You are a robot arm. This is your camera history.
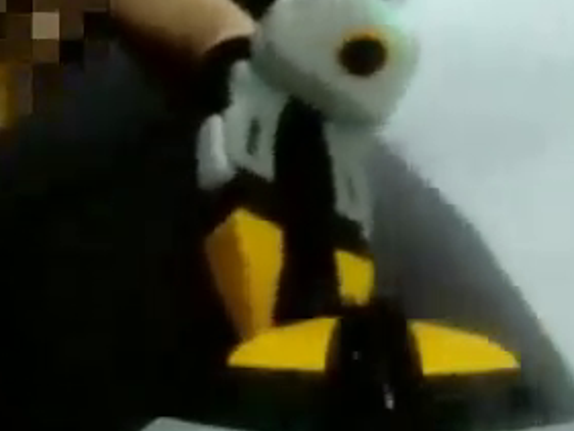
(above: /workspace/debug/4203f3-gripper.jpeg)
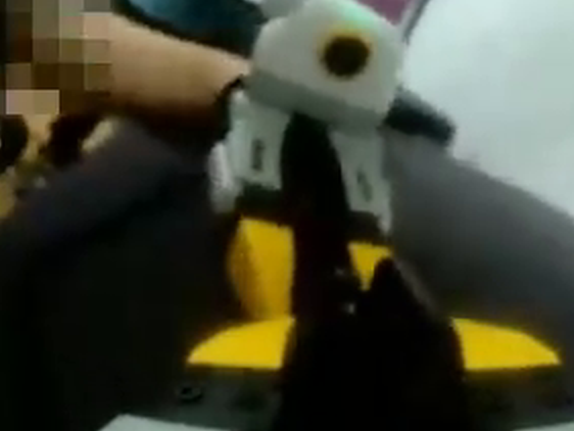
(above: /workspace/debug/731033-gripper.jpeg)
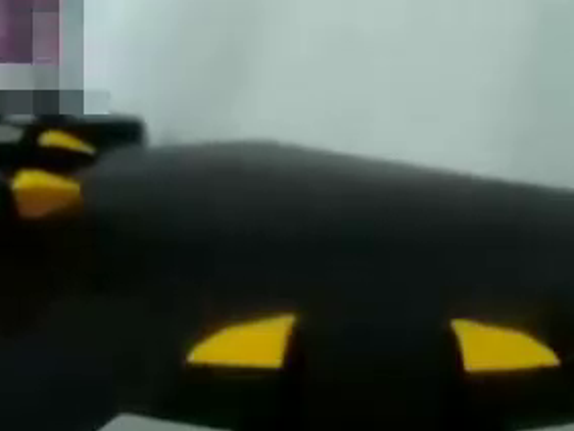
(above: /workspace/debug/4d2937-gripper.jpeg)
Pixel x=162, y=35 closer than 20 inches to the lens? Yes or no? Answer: no
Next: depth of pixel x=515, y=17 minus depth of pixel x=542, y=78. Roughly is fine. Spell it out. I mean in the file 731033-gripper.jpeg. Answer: eight inches
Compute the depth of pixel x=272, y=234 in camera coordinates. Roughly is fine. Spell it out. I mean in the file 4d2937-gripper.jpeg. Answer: fourteen inches
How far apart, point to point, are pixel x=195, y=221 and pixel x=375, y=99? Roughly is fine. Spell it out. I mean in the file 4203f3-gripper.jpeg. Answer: four inches
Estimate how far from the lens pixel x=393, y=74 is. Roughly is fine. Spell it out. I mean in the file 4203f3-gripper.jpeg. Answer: eight inches
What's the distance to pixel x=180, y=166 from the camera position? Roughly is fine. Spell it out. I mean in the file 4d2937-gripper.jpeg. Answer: twenty-five inches
